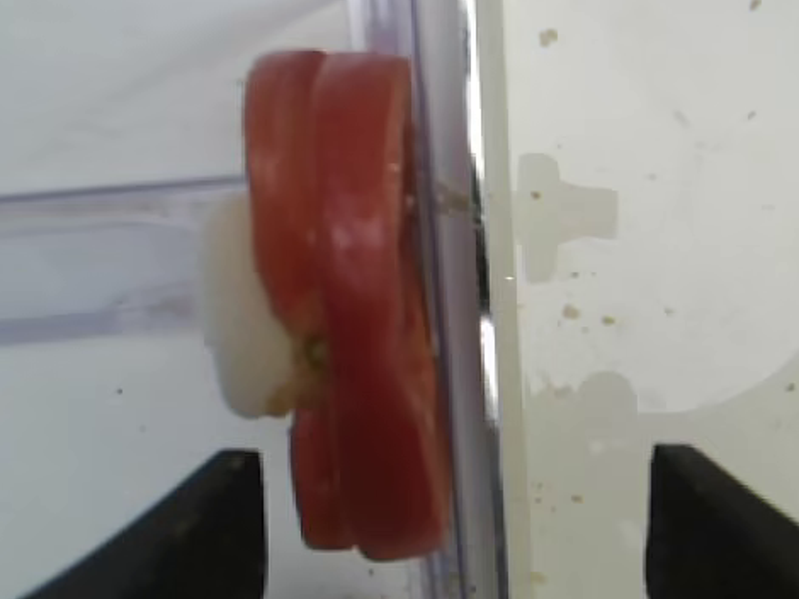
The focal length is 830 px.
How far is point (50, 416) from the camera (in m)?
0.205
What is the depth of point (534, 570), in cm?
22.2
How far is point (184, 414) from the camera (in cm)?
20.6
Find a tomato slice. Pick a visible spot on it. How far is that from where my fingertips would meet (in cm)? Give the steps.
Where the fingertips would meet: pixel (458, 506), depth ≈ 12.1 cm
Tomato slice: pixel (383, 387), depth ≈ 13.0 cm
Ahead = object depth - fingertip depth = 13.0 - 12.1 = 0.9 cm
Right of the fingertips ≈ -1.2 cm
Down from the fingertips ≈ -1.6 cm
Distance = sqrt(ahead^2 + right^2 + down^2) = sqrt(0.9^2 + (-1.2)^2 + (-1.6)^2) = 2.2 cm
